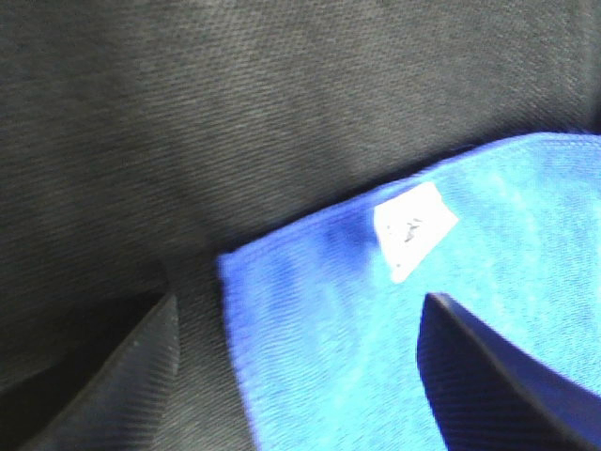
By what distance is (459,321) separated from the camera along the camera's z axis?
10.0cm

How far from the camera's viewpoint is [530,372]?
8.2 cm

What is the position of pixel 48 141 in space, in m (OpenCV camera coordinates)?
(-0.053, -0.013, 0.098)

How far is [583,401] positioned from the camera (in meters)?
0.073

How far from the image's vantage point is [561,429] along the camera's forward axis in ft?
0.209

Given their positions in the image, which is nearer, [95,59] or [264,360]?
[95,59]

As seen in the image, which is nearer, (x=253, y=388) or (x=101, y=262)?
(x=101, y=262)

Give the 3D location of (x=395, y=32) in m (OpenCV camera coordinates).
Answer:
(0.029, -0.051, 0.138)

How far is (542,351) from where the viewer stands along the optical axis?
193 millimetres

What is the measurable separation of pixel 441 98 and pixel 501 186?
0.136 feet

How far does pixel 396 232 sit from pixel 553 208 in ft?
0.243

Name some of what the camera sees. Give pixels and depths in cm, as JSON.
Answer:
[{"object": "tag", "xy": [411, 229], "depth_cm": 15.1}]

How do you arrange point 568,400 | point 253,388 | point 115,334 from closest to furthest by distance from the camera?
point 568,400 → point 115,334 → point 253,388

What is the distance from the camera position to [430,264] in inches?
6.17

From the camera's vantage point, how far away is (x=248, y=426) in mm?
132

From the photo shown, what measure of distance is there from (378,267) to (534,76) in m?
0.093

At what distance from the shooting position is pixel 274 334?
0.132 m

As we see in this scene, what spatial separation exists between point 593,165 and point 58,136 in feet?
0.633
